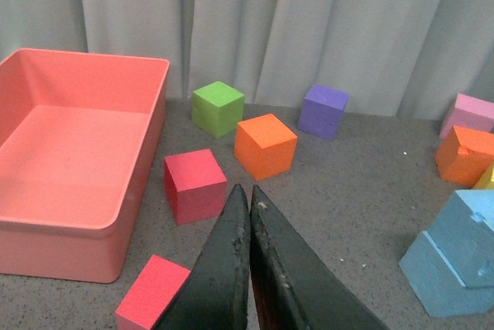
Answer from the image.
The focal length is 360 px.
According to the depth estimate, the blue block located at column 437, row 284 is 13.4 inches from the camera.
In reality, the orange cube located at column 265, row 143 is 3.8 inches wide.
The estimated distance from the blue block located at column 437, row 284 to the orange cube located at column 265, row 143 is 9.3 inches.
